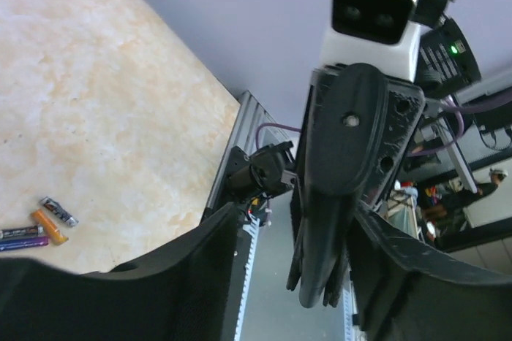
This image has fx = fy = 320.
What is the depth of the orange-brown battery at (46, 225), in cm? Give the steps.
True size ≈ 4.3 cm
Endpoints: (34, 212), (63, 243)
Size in pixels = √((63 − 34)² + (243 − 212)²) = 42 px
Depth = focal length × true size / size in pixels = 320 × 4.3 / 42 = 32.8 cm
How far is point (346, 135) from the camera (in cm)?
8.4
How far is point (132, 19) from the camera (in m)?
0.576
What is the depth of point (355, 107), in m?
0.086
